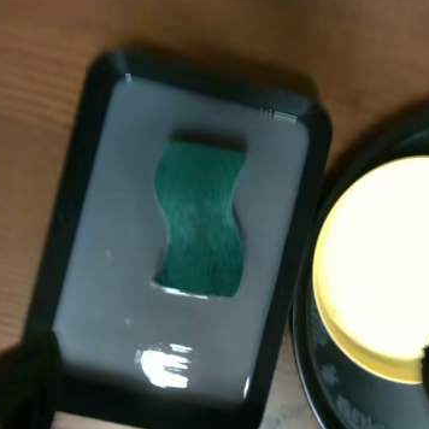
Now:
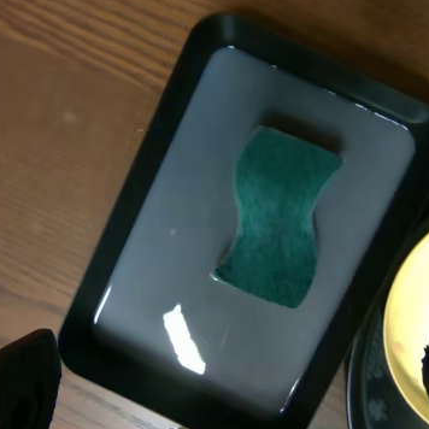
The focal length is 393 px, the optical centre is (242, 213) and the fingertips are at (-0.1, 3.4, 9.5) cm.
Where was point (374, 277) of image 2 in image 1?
[295, 253]
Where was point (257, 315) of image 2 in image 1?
[201, 311]
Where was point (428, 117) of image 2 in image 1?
[309, 106]
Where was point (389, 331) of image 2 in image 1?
[321, 299]
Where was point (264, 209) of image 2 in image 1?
[185, 213]
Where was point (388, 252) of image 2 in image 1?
[303, 229]
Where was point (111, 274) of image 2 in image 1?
[58, 306]
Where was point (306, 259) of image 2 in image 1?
[233, 250]
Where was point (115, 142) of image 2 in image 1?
[37, 182]
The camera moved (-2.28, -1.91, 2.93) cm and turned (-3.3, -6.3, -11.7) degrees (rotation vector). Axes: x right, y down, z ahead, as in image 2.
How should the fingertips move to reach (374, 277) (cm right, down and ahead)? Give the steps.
In image 1: (295, 253)
Lens distortion: small
With the camera's turn undone = (295, 253) rotated by (3.3, 6.3, 11.7) degrees = (332, 245)
Disparity in x = 332 − 374 = -42 px
Pixels from centre = 332 − 242 = 90 px
Depth = (focal length × move right − pixels from centre × move ahead) ÷ disparity = (393 × (-2.28) − 90 × 2.93) ÷ (-42) = (-896.04 − 263.7) ÷ (-42) = -1159.74 ÷ (-42) = 27.6 cm
Right of the camera = (x − centre x) × depth ÷ focal length = (374 − 242) × 27.6 ÷ 393 = 9.3 cm
Down from the camera = (y − centre y) × depth ÷ focal length = (277 − 213) × 27.6 ÷ 393 = 4.5 cm
Offset = (right, down, depth) − fingertips = (9.3, 4.5, 27.6) − (-0.1, 3.4, 9.5) = (9.4, 1.1, 18.1) cm
Between the fingers? no
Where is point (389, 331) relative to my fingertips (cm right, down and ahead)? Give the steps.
In image 1: (321, 299)
Lens distortion: small
With the camera's turn undone = (321, 299) rotated by (3.3, 6.3, 11.7) degrees = (348, 296)
Disparity in x = 348 − 389 = -41 px
Pixels from centre = 348 − 242 = 106 px
Depth = (focal length × move right − pixels from centre × move ahead) ÷ disparity = (393 × (-2.28) − 106 × 2.93) ÷ (-41) = (-896.04 − 310.58) ÷ (-41) = -1206.62 ÷ (-41) = 29.4 cm
Right of the camera ≈ 11.1 cm
Down from the camera ≈ 9.0 cm
Offset = (right, down, depth) − fingertips = (11.1, 9.0, 29.4) − (-0.1, 3.4, 9.5) = (11.2, 5.6, 19.9) cm
Between the fingers? no
